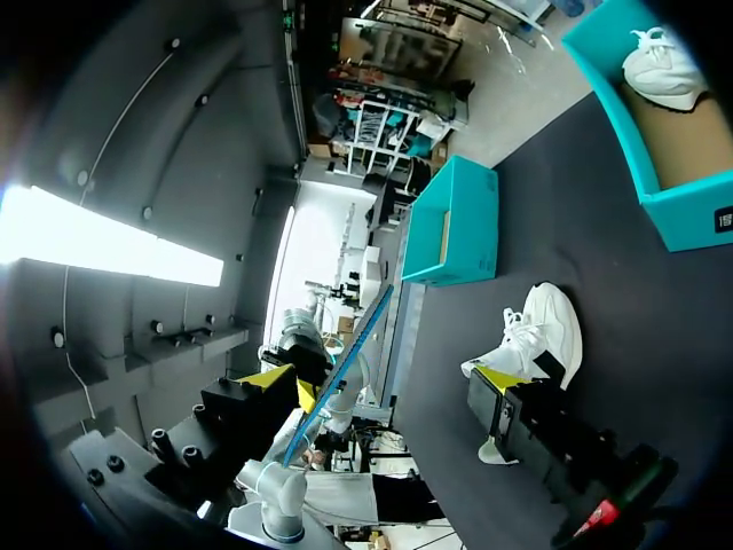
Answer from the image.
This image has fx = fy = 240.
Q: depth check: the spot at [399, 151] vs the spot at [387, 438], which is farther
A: My answer is the spot at [399, 151].
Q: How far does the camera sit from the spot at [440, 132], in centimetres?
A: It's about 287cm away.
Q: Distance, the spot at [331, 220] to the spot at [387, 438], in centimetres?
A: That's roughly 397cm.
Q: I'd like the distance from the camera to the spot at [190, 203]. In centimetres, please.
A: It's about 233cm away.
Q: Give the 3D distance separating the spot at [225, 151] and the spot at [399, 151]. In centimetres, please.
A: approx 288cm
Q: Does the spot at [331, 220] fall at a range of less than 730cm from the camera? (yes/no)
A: yes
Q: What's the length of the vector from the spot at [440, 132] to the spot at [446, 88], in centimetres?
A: About 71cm.
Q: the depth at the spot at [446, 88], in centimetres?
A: Its depth is about 250cm.
